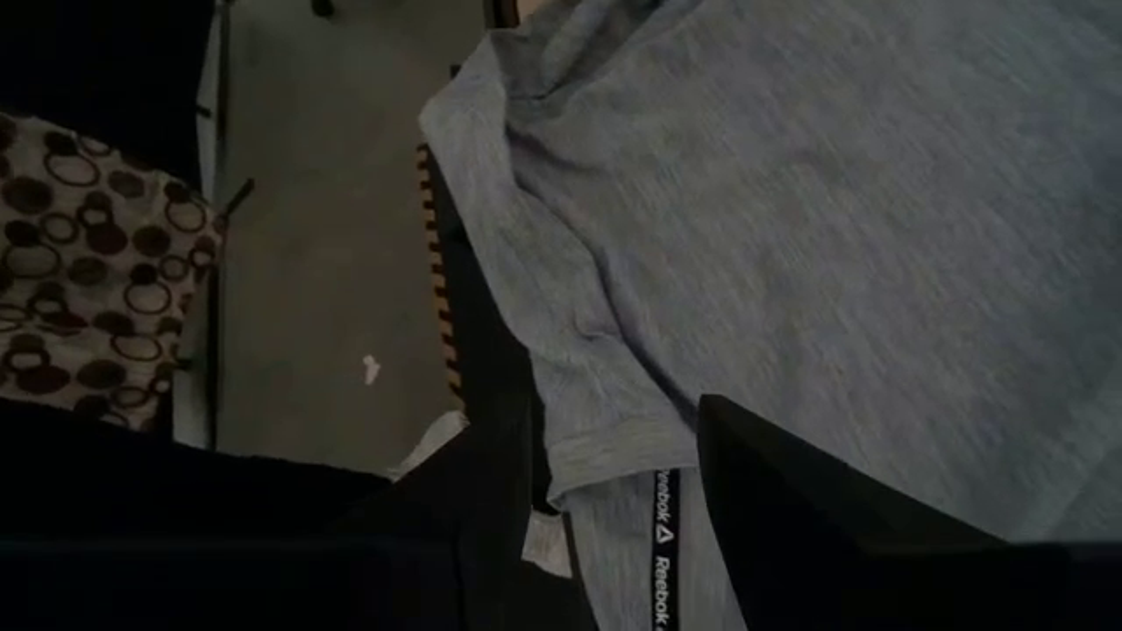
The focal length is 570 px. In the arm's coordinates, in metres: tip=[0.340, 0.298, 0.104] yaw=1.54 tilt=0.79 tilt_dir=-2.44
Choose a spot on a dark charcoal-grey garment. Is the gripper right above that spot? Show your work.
Dark charcoal-grey garment: at (789, 190)
Going straight down, the gripper lands at: (767, 423)
Gap right in the picture ~ 0.012 m
Gap up in the picture ~ 0.083 m
Picture right, in the arm's axes = (cos(yaw), sin(yaw)) = (cos(1.54), sin(1.54)) = (0.031, 1.000)
Picture up, in the arm's axes = (-sin(yaw), cos(yaw)) = (-1.000, 0.031)
Move = gap right * picture right + gap up * picture up = 0.012 * (0.031, 1.000) + 0.083 * (-1.000, 0.031) = (-0.083, 0.015) m
New position = tip + move = (0.340, 0.298) + (-0.083, 0.015) = (0.257, 0.313) m
Length of the move = sqrt((-0.083)**2 + 0.015**2) = 0.084 m
Lined up (within 0.02 m)? 0.084 >= 0.02, so no
